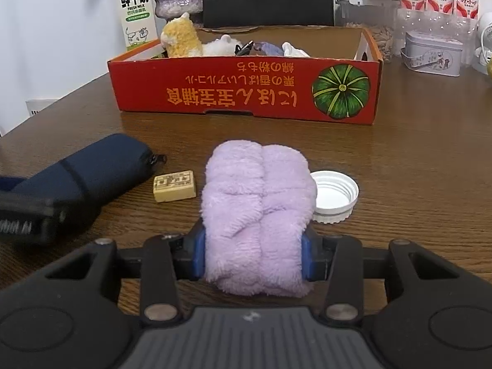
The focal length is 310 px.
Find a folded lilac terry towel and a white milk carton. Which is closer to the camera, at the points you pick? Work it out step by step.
Folded lilac terry towel: pixel (257, 215), depth ~ 12.0 cm
White milk carton: pixel (134, 8), depth ~ 55.5 cm
Depths: 12.0 < 55.5
Answer: folded lilac terry towel
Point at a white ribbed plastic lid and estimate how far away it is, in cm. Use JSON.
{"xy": [334, 193], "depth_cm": 19.5}
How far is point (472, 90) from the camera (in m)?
0.397
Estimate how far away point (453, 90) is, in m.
0.393
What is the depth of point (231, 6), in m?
0.550
